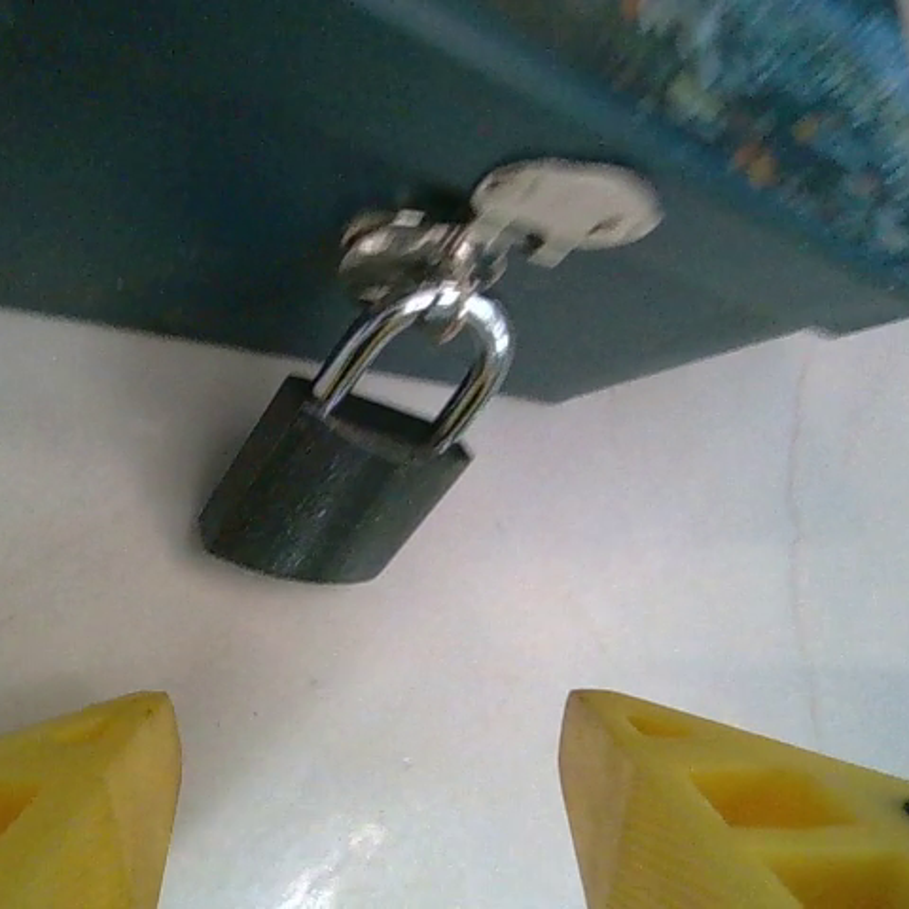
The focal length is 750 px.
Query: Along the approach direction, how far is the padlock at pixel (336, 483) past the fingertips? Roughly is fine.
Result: About 2 centimeters
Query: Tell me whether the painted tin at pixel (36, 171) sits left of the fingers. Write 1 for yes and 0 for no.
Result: 1
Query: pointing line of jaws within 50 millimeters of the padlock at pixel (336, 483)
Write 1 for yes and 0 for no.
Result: 1
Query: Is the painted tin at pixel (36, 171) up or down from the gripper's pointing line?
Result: Up
